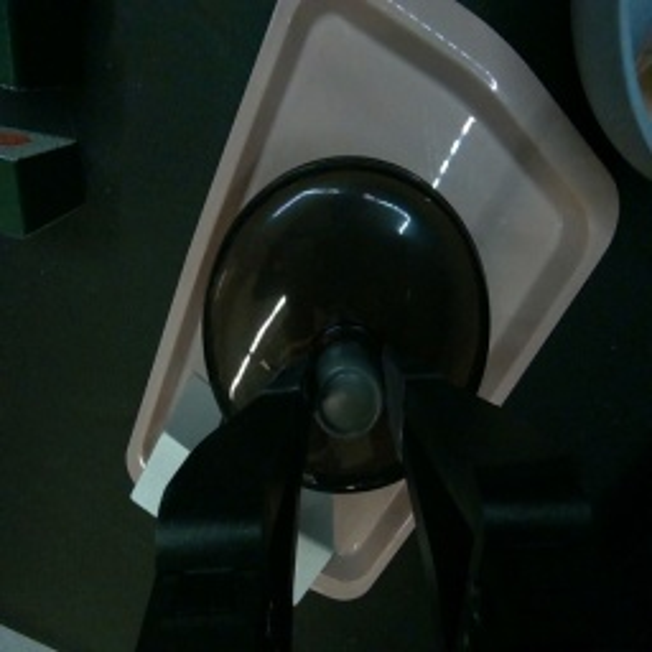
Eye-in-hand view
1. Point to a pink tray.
x=497, y=159
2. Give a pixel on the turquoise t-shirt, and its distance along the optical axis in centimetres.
I can't find the turquoise t-shirt in this picture.
